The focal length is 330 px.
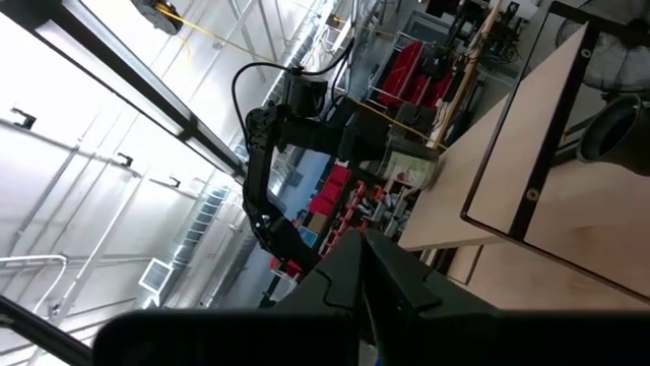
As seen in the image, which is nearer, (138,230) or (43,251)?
(43,251)

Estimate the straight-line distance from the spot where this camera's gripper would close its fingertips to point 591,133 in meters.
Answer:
0.131

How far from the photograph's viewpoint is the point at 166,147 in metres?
3.261

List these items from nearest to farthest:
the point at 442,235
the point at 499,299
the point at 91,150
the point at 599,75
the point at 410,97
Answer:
the point at 442,235, the point at 499,299, the point at 599,75, the point at 91,150, the point at 410,97

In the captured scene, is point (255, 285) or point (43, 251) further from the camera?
point (255, 285)

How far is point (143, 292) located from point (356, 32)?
13.289 ft

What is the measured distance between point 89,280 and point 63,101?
69.80 inches

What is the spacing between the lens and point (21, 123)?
1955 mm

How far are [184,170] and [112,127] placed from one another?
1.178m

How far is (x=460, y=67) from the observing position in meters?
3.165

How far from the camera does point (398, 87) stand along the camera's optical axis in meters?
3.959

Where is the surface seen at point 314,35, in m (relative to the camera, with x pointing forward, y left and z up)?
(3.957, 0.149, 1.828)

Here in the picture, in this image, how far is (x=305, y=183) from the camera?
3930 millimetres

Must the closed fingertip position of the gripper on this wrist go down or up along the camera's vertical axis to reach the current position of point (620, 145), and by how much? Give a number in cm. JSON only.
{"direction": "up", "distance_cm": 3.5}

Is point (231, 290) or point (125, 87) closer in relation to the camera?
point (125, 87)

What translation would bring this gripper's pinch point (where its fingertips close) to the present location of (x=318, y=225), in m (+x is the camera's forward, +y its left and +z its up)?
(2.508, 0.076, -0.291)

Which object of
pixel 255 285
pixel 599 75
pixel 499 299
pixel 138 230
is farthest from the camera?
pixel 255 285

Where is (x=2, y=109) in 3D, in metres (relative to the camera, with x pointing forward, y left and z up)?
(1.840, 1.830, 0.435)

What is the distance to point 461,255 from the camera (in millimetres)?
714

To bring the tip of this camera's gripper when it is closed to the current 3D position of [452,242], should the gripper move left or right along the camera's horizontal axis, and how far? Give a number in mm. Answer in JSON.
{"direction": "right", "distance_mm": 122}

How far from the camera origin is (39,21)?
1211 mm

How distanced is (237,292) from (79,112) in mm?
2871

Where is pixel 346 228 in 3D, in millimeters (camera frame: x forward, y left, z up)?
(2635, -162, -336)

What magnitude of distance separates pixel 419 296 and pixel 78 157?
9.907 feet

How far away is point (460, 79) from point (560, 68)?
308.5 centimetres

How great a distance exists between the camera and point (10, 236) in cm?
225.4

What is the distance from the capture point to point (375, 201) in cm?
263.9
